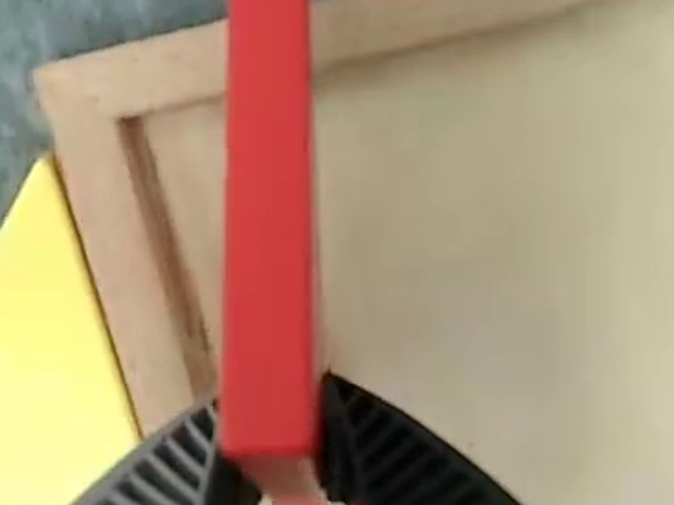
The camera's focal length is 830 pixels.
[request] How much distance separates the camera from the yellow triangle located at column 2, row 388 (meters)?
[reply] Roughly 0.127 meters from the viewpoint.
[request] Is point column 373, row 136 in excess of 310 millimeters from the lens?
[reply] No
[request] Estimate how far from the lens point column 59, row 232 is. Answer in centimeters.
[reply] Close to 12.2 centimeters.
